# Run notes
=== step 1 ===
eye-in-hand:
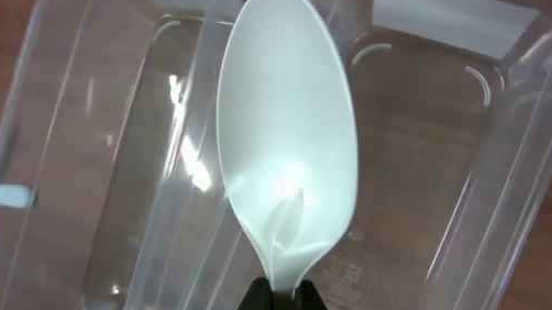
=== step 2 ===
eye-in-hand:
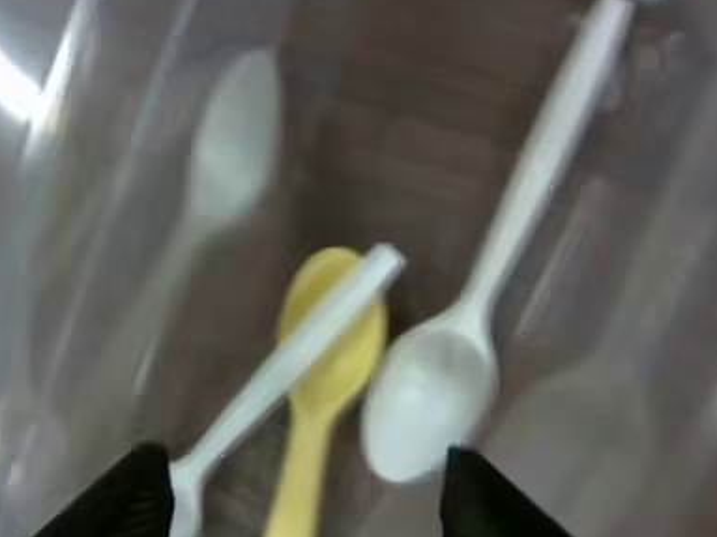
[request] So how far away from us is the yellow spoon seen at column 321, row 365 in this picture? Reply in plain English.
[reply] The image puts the yellow spoon seen at column 321, row 365 at a depth of 0.201 meters.
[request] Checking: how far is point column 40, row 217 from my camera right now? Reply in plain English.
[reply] The image puts point column 40, row 217 at a depth of 0.214 meters.
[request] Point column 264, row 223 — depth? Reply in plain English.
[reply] The camera's distance to point column 264, row 223 comes out to 0.210 meters.
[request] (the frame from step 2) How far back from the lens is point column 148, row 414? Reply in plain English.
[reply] The distance between the lens and point column 148, row 414 is 0.221 meters.
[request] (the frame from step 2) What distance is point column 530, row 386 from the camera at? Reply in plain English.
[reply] In camera coordinates, point column 530, row 386 has a depth of 0.215 meters.
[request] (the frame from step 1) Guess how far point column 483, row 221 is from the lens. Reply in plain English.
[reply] Point column 483, row 221 appears at a camera distance of 0.240 meters.
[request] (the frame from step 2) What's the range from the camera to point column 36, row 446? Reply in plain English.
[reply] Looking through the camera, point column 36, row 446 is about 0.225 meters away.
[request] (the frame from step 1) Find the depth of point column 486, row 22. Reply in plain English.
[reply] The distance between the lens and point column 486, row 22 is 0.213 meters.
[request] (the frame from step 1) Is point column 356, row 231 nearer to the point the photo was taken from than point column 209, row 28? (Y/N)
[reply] N
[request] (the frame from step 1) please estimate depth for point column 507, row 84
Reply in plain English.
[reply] The z-distance from the camera to point column 507, row 84 is 0.247 meters.
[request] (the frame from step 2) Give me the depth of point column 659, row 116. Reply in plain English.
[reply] Measured from the camera, point column 659, row 116 is 0.202 meters away.
